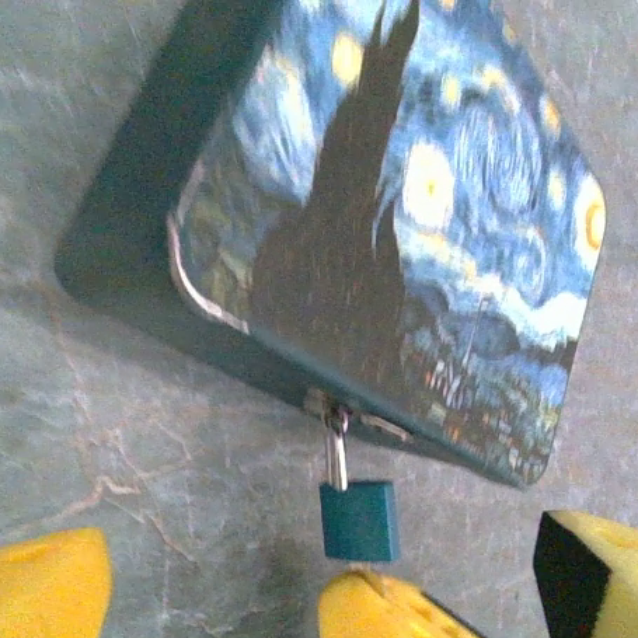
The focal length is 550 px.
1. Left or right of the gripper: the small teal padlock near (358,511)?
right
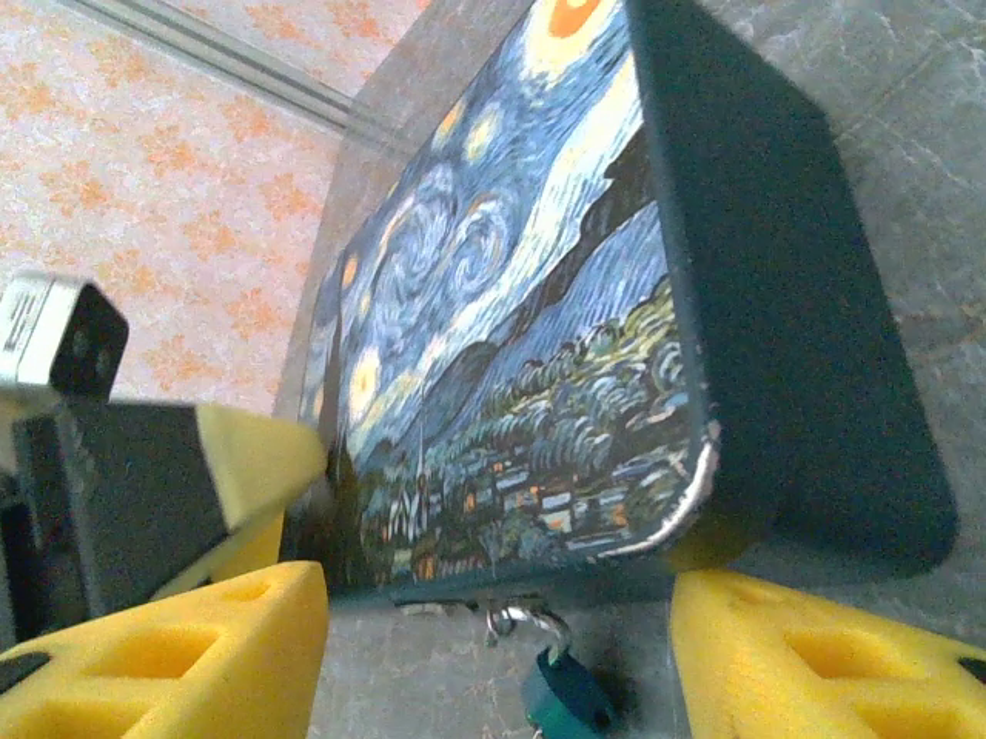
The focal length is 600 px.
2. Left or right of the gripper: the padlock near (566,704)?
right
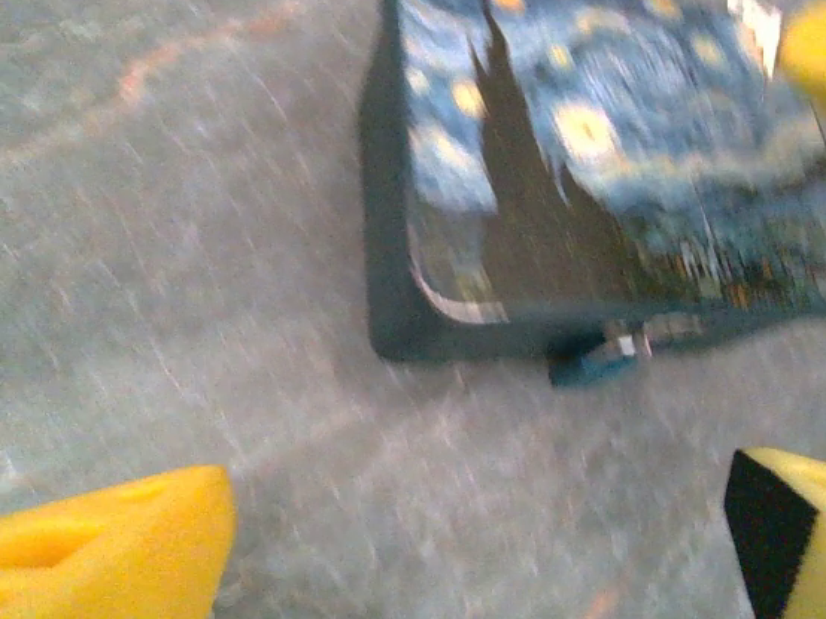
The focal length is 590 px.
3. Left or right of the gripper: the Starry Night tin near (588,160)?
right
